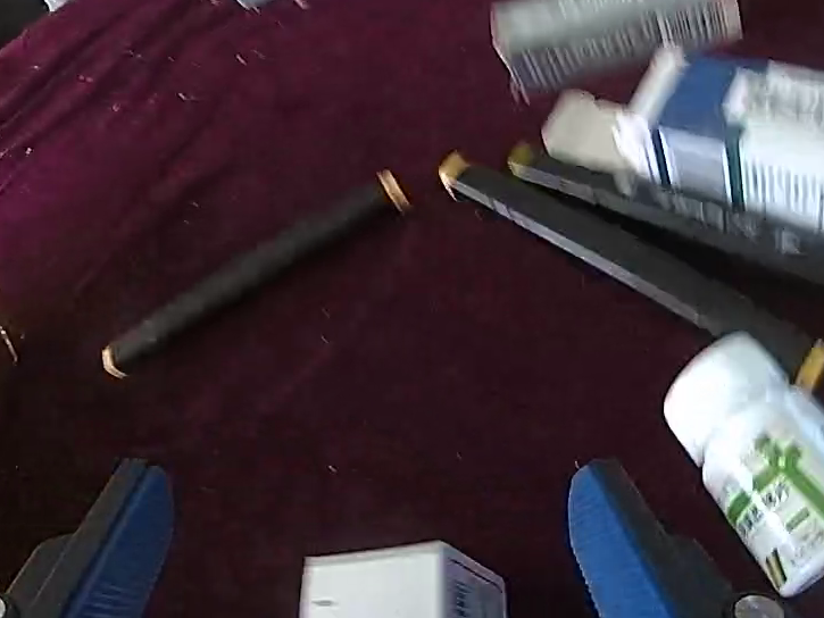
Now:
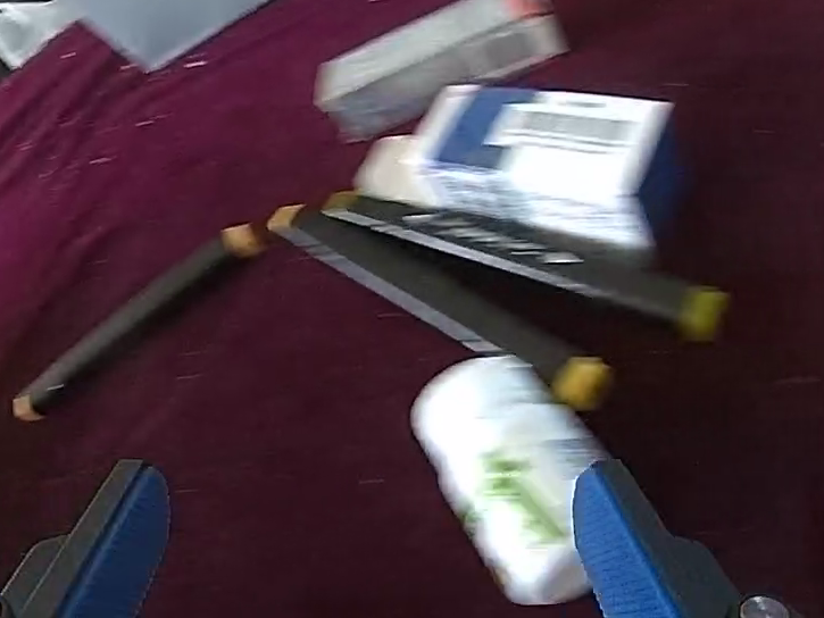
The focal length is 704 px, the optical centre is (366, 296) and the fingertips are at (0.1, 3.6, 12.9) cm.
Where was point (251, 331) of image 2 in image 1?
[412, 292]
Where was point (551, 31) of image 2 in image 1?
[733, 9]
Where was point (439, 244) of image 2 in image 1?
[646, 214]
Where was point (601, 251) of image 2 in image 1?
[819, 237]
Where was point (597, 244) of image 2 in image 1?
[815, 229]
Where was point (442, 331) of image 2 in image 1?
[663, 305]
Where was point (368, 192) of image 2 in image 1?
[553, 151]
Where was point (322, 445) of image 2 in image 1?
[508, 422]
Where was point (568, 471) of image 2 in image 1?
out of view
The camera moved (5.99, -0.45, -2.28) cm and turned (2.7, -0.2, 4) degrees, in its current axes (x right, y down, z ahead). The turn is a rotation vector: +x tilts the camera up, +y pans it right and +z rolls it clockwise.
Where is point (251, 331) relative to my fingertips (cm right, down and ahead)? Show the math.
Match in image 1: (412, 292)
Lens distortion: small
Without the rotation = (412, 292) rotated by (-2.7, 0.2, -4) degrees = (415, 322)
Parallax in x = 415 − 251 = 164 px
Pixels from centre = 415 − 366 = 49 px
Depth = (focal length × move right − pixels from centre × move ahead) / parallax = (704 × 5.99 − 49 × (-2.28)) / 164 = (4216.96 − (-111.72)) / 164 = 4328.68 / 164 = 26.4 cm
Right of the camera = (x − centre x) × depth / focal length = (251 − 366) × 26.4 / 704 = -4.3 cm
Down from the camera = (y − centre y) × depth / focal length = (331 − 296) × 26.4 / 704 = 1.3 cm
From the fingertips = (right, down, depth) − fingertips = (-4.3, 1.3, 26.4) − (0.1, 3.6, 12.9) = (-4.4, -2.3, 13.5) cm
Between the fingers? no
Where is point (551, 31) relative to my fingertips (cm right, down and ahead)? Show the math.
Match in image 1: (733, 9)
Lens distortion: too large to triangulate
Estimated depth ≈ 24.3 cm
Right of the camera ≈ 6.9 cm
Down from the camera ≈ -9.9 cm
From the fingertips = (right, down, depth) − fingertips = (6.9, -9.9, 24.3) − (0.1, 3.6, 12.9) = (6.8, -13.5, 11.4) cm
Between the fingers? no
